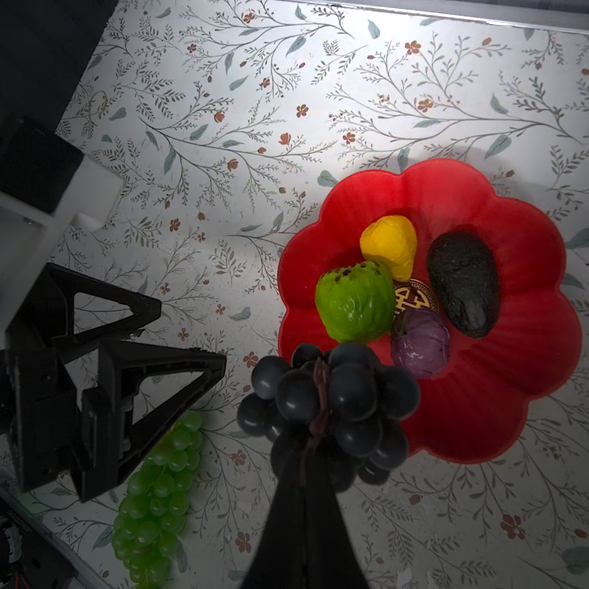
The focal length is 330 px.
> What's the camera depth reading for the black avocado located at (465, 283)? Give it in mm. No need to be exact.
281 millimeters
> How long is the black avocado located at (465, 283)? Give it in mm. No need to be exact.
91 millimeters
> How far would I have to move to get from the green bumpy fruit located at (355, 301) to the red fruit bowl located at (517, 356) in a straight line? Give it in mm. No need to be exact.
147 millimeters
